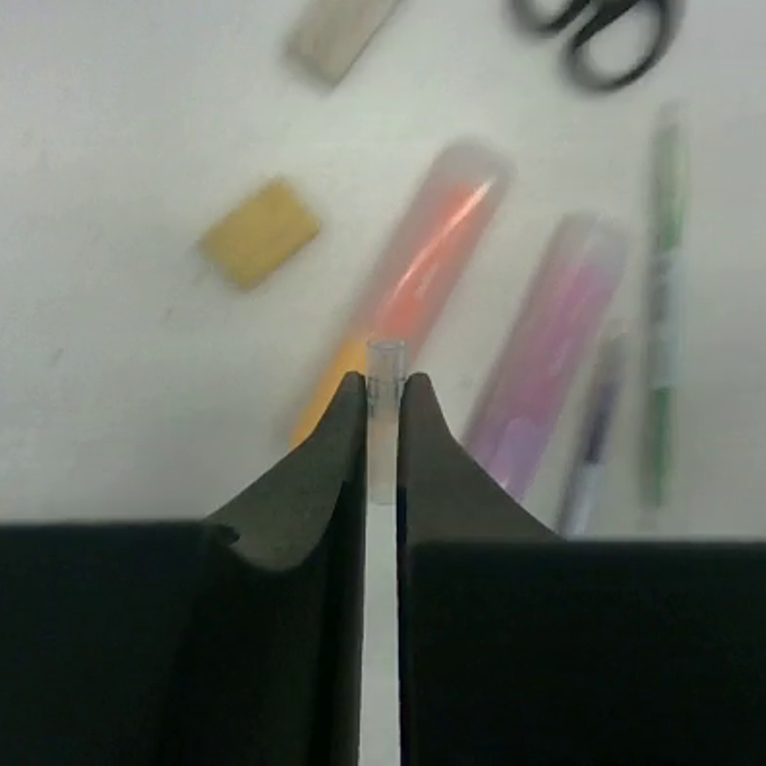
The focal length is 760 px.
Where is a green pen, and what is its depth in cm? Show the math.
Position in the image: (664, 302)
Endpoints: (654, 508), (670, 107)
Apparent size = sqrt((670 - 654)^2 + (508 - 107)^2) = 401 px
True size: about 14.7 cm
Distance from the camera = focal length * true size / apparent size = 760 * 14.7 / 401 = 27.9 cm
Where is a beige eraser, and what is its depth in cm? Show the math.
Position in the image: (258, 233)
Endpoints: (219, 268), (302, 199)
Apparent size = sqrt((302 - 219)^2 + (268 - 199)^2) = 108 px
True size: about 3.3 cm
Distance from the camera = focal length * true size / apparent size = 760 * 3.3 / 108 = 23.2 cm
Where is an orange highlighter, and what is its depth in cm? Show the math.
Position in the image: (416, 269)
Endpoints: (366, 283), (436, 320)
Apparent size = sqrt((436 - 366)^2 + (320 - 283)^2) = 79 px
True size: about 2.7 cm
Distance from the camera = focal length * true size / apparent size = 760 * 2.7 / 79 = 26.0 cm
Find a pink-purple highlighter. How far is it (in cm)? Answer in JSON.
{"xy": [554, 345], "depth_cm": 26.7}
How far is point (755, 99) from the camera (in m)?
0.284
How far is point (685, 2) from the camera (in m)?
0.276
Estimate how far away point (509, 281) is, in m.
0.263
